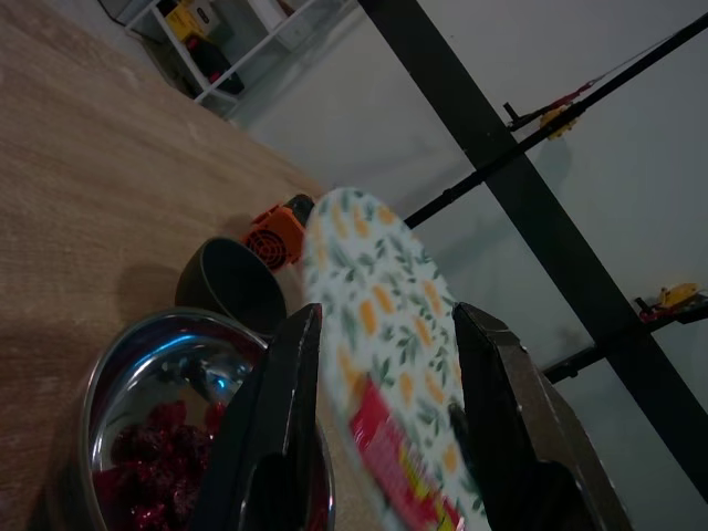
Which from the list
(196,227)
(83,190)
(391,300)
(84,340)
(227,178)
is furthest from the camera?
(227,178)

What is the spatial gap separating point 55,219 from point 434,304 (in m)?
0.271

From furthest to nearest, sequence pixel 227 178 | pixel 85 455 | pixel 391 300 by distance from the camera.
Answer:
pixel 227 178
pixel 391 300
pixel 85 455

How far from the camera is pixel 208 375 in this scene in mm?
293

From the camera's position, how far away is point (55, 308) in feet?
0.887

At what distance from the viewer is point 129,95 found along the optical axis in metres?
0.494

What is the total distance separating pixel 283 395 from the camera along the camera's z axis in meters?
0.075

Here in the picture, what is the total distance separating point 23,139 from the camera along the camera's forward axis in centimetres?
32.4

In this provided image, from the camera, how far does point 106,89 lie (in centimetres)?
46.2

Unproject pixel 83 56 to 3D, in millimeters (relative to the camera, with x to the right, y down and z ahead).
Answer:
(-289, -217, 457)

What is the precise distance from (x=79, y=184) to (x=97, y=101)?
13.7 centimetres

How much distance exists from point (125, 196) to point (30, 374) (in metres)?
0.198

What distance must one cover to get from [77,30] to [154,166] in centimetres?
18.2

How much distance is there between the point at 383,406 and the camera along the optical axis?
0.163m

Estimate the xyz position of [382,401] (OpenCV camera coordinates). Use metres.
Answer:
(0.009, 0.051, 0.164)

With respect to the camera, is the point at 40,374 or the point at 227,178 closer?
the point at 40,374

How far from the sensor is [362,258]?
0.214m

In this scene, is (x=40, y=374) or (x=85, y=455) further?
(x=40, y=374)

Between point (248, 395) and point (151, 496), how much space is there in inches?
8.09

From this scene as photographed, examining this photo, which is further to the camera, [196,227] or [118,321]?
[196,227]

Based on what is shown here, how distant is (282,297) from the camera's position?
1.295ft

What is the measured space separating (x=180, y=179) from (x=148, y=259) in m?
0.147

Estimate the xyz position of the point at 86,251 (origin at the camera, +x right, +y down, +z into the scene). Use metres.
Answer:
(-0.197, -0.009, 0.316)
